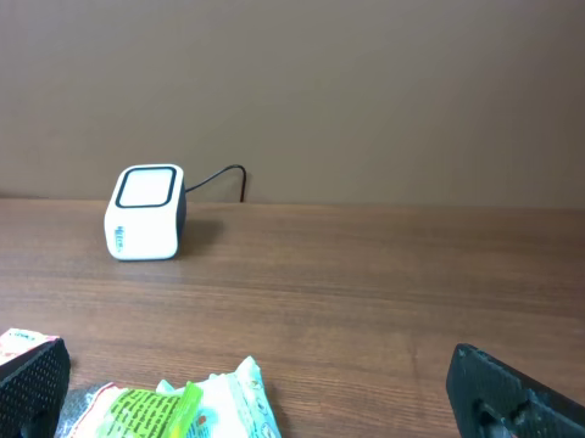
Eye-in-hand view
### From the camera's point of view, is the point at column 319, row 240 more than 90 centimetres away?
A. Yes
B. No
B

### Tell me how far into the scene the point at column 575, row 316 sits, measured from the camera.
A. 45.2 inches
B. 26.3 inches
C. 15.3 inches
C

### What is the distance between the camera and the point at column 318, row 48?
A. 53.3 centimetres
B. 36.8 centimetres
A

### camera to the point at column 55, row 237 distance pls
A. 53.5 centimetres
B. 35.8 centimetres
A

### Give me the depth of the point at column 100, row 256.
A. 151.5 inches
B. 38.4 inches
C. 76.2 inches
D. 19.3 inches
D

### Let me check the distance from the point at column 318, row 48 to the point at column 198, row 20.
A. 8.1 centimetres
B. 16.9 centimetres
B

